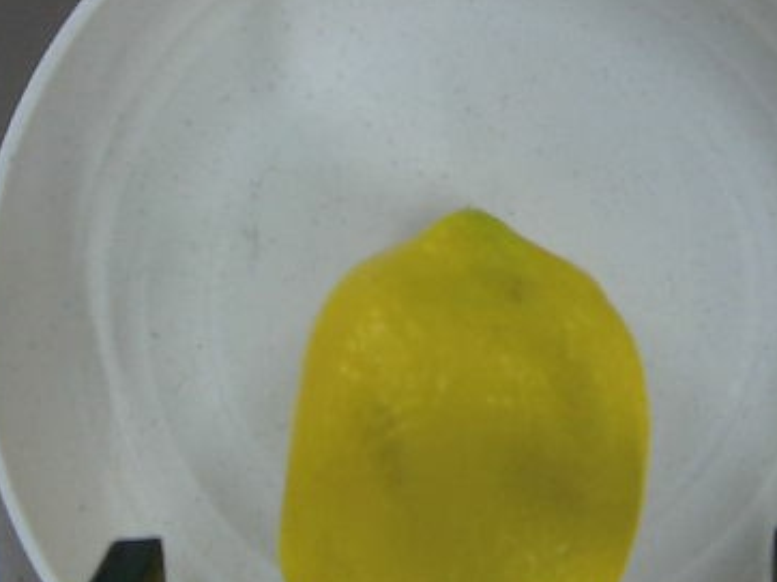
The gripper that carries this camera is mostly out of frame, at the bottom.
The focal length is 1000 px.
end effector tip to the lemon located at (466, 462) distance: 2.0 cm
